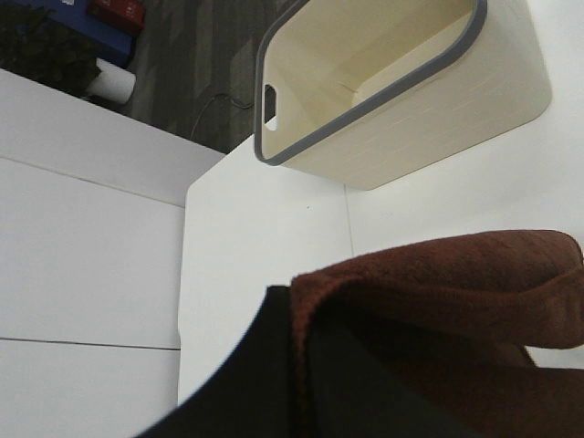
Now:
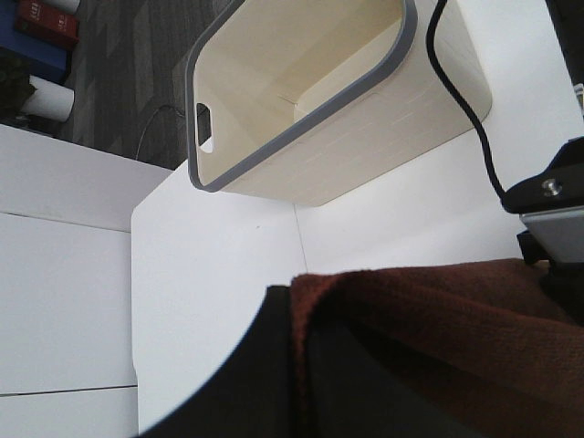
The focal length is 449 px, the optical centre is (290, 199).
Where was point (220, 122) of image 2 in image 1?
[285, 104]
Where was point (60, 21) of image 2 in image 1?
[129, 8]
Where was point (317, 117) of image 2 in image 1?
[381, 98]
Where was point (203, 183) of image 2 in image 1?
[266, 157]
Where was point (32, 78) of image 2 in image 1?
[98, 60]
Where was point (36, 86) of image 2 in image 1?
[101, 68]
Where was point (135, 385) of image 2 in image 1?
[178, 349]
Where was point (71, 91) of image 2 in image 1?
[133, 75]
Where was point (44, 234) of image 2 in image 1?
[109, 199]
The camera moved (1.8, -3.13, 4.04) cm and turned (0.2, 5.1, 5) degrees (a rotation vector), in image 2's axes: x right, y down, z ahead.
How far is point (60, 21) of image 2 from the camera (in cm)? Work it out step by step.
In image 1: (129, 8)
Lens distortion: small
With the camera's turn undone = (129, 8) rotated by (-0.2, -5.1, -5) degrees = (66, 20)
Disparity in x = 66 − 60 = 6 px, too small to triangulate
Depth ≈ 426.7 cm
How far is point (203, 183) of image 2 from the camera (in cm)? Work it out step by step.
In image 1: (266, 157)
Lens distortion: small
With the camera's turn undone = (266, 157) rotated by (-0.2, -5.1, -5) degrees = (222, 162)
Disparity in y = 162 − 183 = -21 px
Pixels from centre = 162 − 199 = -37 px
Depth = (focal length × move down − pixels from centre × move ahead) / disparity = (449 × (-3.13) − (-37) × 4.04) / (-21) = (-1405.37 − (-149.48)) / (-21) = -1255.89 / (-21) = 59.8 cm
